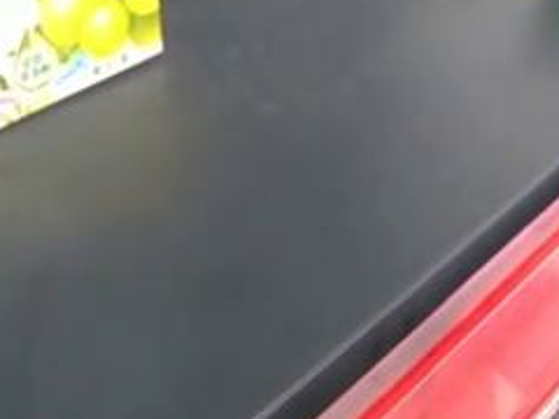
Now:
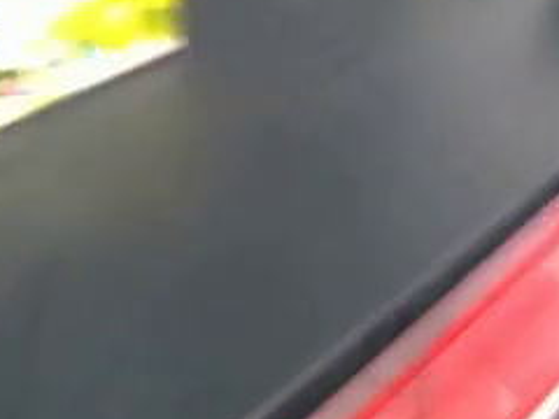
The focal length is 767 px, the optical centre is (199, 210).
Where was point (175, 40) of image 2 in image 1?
[165, 44]
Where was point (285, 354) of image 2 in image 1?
[276, 363]
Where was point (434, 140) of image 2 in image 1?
[427, 142]
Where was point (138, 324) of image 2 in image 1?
[127, 334]
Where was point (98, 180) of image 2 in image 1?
[88, 187]
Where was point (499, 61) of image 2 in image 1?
[493, 61]
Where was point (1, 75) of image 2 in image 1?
out of view
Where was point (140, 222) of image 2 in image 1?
[130, 229]
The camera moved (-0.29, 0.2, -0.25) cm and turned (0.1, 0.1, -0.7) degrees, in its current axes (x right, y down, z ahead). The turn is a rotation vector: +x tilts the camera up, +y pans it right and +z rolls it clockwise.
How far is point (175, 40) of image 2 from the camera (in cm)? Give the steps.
Match in image 1: (165, 44)
Lens distortion: small
With the camera's turn undone = (165, 44) rotated by (-0.1, -0.1, 0.7) degrees = (166, 45)
Disparity in x = 166 - 175 = -9 px, too small to triangulate
Depth ≈ 27.3 cm
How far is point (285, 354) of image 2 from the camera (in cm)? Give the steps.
Match in image 1: (276, 363)
Lens distortion: small
With the camera's turn undone = (276, 363) rotated by (-0.1, -0.1, 0.7) degrees = (273, 365)
Disparity in x = 273 - 285 = -12 px
Pixels from centre = 273 - 199 = 74 px
Depth = (focal length * move right - pixels from centre * move ahead) / disparity = (767 * (-0.29) - 74 * (-0.25)) / (-12) = (-222.43 - (-18.5)) / (-12) = -203.93 / (-12) = 17.0 cm
